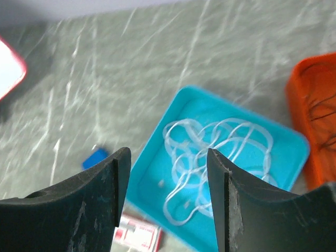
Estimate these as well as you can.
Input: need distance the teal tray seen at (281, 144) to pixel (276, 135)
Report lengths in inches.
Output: approx. 0.8in
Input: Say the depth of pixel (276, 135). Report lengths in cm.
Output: approx. 30.2cm
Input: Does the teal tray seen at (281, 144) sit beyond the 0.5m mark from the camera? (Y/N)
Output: N
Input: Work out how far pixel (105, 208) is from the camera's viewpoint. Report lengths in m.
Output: approx. 0.096m
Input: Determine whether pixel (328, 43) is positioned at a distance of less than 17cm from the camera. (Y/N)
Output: N
